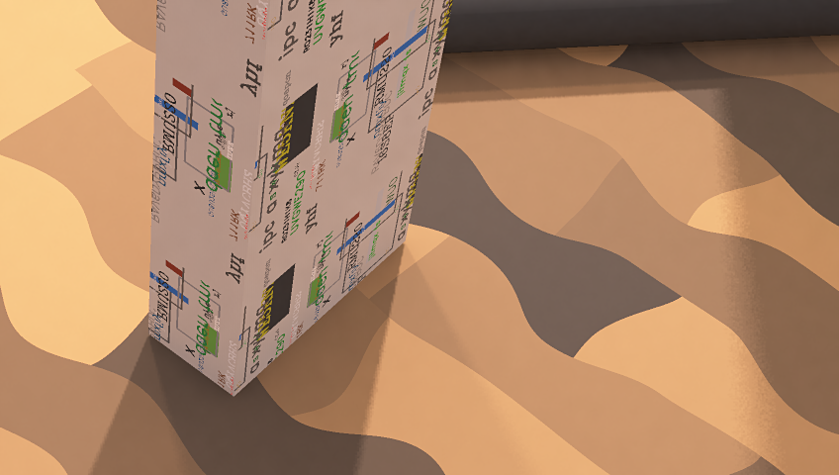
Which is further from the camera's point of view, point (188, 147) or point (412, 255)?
point (412, 255)

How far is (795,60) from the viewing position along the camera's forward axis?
26.30 inches

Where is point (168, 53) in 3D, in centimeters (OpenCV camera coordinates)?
(-6.5, -4.8, 44.5)

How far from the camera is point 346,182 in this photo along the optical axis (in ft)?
1.67

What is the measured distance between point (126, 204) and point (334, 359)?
92 mm

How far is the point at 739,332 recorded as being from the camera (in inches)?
22.57

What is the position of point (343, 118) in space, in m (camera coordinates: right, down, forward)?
(-0.021, -0.033, 0.480)

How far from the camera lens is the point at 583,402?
545 mm

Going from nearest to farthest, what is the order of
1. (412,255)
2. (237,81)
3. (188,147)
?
(237,81) → (188,147) → (412,255)

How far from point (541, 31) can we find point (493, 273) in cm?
10.8

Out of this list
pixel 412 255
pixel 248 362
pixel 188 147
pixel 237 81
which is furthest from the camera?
pixel 412 255

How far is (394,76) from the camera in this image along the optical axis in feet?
1.62

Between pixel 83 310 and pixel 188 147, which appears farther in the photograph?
pixel 83 310

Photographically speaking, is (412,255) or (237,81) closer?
(237,81)

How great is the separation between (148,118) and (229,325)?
0.12m

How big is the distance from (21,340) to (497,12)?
8.39 inches

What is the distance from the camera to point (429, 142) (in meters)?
0.61

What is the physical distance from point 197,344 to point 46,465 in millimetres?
58

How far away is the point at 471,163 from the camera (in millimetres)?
608

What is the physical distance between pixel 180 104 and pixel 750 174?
0.25 m

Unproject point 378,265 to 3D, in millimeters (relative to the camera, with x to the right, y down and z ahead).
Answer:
(-14, 9, 571)

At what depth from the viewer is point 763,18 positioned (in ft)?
2.15

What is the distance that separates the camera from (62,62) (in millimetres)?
613
